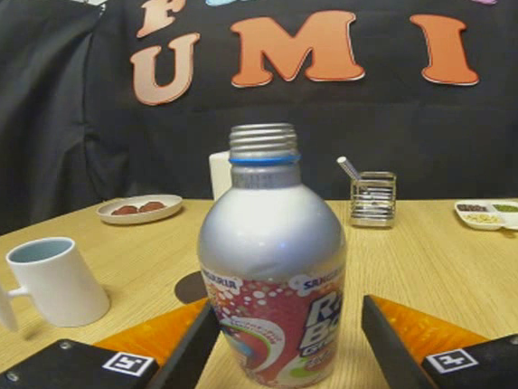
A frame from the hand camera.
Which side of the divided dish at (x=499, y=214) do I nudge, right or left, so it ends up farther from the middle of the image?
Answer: left
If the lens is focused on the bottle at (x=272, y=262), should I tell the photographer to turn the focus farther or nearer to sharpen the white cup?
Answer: farther
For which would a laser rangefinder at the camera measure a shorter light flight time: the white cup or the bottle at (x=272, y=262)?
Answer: the bottle
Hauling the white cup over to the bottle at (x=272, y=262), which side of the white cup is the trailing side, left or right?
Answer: left
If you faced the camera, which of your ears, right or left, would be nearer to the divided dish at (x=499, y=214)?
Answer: left
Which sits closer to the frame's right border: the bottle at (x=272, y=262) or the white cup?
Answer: the bottle
